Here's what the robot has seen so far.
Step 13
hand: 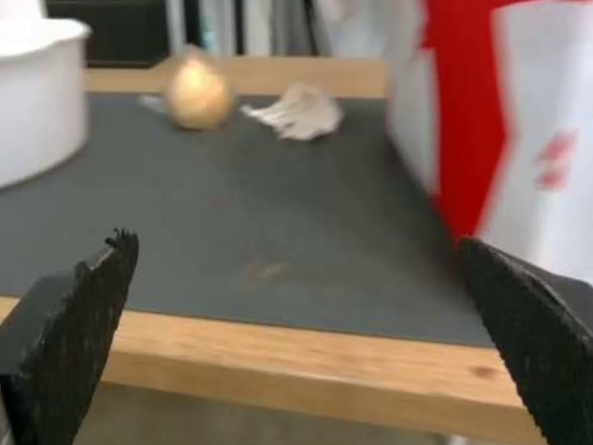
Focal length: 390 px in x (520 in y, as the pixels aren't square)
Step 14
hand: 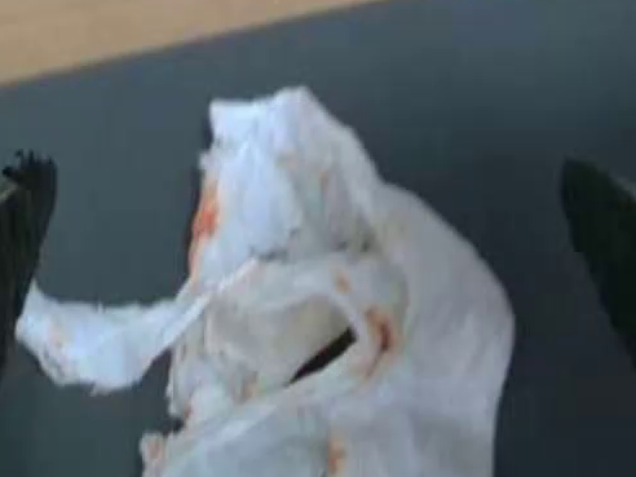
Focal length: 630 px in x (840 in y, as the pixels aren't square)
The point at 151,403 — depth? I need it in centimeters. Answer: 17 centimetres
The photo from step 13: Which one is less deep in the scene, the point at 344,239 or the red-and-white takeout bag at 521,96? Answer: the red-and-white takeout bag at 521,96
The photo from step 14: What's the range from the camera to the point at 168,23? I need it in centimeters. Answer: 23 centimetres
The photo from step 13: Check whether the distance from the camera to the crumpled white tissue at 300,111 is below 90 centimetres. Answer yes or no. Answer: yes
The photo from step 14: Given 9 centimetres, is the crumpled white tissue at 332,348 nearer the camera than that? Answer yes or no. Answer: no
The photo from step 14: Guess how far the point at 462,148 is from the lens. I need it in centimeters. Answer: 22 centimetres
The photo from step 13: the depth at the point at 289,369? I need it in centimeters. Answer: 22 centimetres
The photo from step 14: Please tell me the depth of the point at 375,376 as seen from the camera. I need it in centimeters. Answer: 17 centimetres
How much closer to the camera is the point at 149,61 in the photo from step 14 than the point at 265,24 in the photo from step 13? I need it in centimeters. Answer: 164 centimetres
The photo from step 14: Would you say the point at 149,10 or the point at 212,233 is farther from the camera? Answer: the point at 149,10
